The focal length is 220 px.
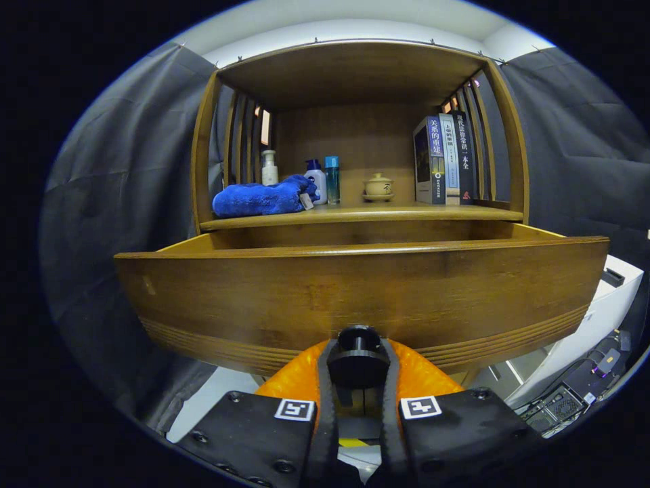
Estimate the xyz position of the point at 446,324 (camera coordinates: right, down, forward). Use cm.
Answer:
(9.4, 7.4, 14.5)

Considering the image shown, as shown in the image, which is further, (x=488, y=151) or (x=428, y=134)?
(x=428, y=134)

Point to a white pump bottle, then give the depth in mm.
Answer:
(269, 168), 568 mm

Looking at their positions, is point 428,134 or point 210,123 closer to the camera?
point 210,123

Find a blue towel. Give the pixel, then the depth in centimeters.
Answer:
(265,196), 35.3 centimeters

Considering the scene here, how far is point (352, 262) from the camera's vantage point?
0.145 meters

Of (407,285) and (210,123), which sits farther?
(210,123)

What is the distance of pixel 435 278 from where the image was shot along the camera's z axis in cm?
13.9

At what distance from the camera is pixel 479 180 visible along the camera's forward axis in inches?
14.98

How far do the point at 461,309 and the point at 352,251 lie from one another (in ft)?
0.331

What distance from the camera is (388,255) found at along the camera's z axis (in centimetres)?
14.0

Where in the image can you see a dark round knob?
[359, 349]

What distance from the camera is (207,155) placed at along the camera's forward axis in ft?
1.109

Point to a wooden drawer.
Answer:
[359, 291]

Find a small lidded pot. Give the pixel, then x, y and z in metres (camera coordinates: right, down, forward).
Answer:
[378, 186], at (0.133, -0.171, 0.544)

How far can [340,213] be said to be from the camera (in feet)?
1.043

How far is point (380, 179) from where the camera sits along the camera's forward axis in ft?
1.753

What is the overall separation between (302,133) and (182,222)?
0.721 metres

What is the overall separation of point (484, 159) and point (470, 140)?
0.079 m

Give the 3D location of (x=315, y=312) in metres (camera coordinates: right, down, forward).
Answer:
(-0.008, 0.058, 0.158)

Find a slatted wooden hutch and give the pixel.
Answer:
[353,74]

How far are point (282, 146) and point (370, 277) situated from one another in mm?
652

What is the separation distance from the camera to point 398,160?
59.6cm
